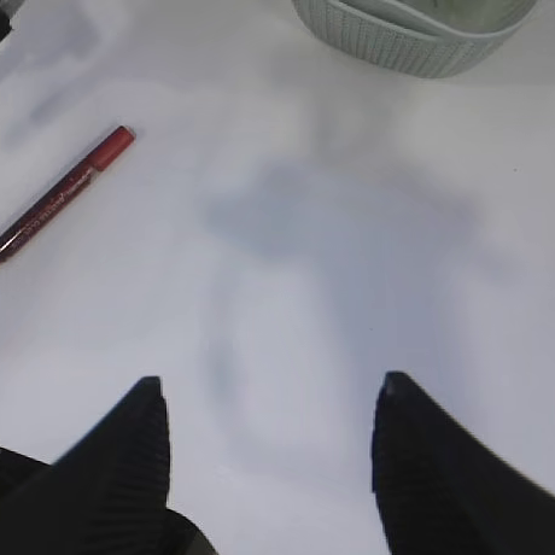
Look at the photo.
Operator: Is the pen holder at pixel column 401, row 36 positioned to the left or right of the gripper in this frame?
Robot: From the hand's current position, the pen holder at pixel column 401, row 36 is to the right.
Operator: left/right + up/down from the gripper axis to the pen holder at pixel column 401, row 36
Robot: The in-plane displacement from the gripper axis to the pen holder at pixel column 401, row 36 amounts to 8.0 cm right and 5.3 cm up.
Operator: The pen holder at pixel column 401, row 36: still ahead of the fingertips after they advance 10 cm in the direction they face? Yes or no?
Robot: Yes
